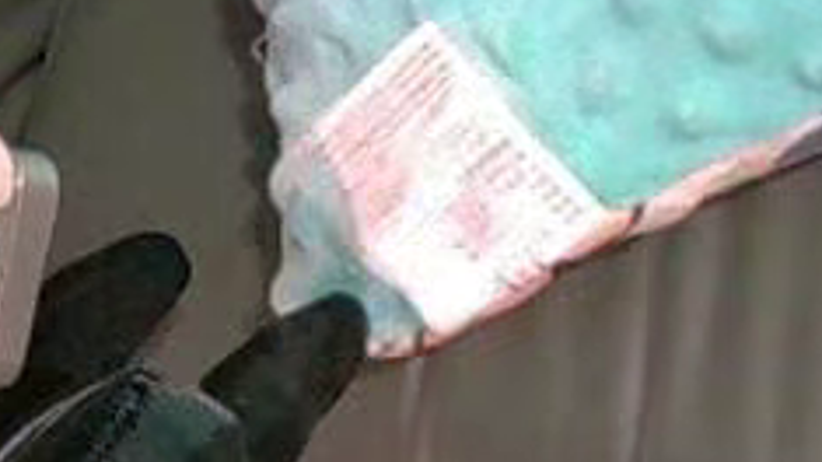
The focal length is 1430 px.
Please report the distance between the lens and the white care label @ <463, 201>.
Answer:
29.6 cm.
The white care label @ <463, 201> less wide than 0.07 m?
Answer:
Yep.
